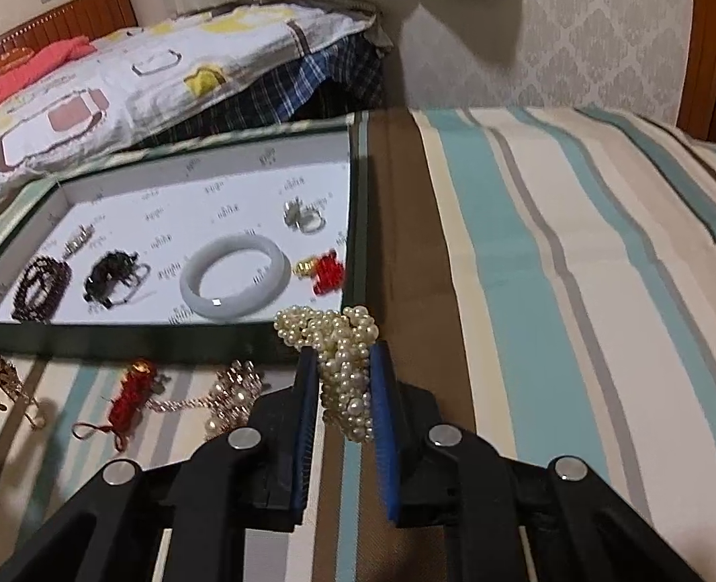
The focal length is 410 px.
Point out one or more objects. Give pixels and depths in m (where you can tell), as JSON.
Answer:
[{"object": "striped bed", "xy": [590, 268], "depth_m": 0.225}, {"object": "red tassel", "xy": [132, 394], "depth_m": 0.191}, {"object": "pearl strand", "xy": [340, 341]}]

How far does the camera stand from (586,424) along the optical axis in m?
0.16

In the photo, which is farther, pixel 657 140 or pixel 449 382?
pixel 657 140

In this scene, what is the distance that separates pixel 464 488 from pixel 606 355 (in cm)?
16.2

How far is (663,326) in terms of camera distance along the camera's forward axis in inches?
7.36

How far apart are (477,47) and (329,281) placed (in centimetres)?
76.4

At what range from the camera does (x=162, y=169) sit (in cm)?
34.9

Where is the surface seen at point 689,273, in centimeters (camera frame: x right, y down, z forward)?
(22.1, -0.6, 20.8)

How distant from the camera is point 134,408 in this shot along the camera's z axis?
190 mm

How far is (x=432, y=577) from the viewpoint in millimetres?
127

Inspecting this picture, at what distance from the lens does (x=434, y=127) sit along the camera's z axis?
0.38 meters

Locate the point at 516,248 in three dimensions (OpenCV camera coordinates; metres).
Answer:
(0.100, -0.025, 0.244)

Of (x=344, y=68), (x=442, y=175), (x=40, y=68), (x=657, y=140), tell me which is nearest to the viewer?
(x=442, y=175)

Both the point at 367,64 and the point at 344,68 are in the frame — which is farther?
the point at 367,64

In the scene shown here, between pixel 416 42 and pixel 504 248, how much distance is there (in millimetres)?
818

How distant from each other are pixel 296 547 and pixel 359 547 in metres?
0.03

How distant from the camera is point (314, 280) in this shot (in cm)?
24.7

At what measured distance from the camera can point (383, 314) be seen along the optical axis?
22.2 centimetres
